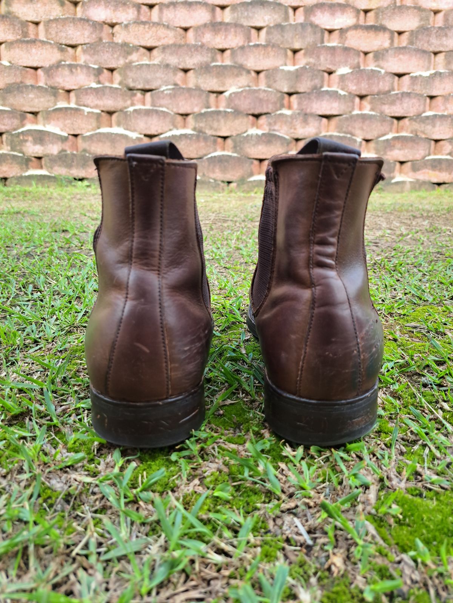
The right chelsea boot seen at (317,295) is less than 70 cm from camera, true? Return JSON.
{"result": true}
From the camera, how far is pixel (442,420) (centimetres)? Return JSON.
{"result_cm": 39.5}
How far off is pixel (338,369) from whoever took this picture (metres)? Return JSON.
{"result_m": 0.351}
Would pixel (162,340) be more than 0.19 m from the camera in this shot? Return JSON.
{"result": true}
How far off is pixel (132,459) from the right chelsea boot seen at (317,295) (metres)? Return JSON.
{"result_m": 0.162}
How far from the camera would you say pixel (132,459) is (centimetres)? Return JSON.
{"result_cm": 35.7}
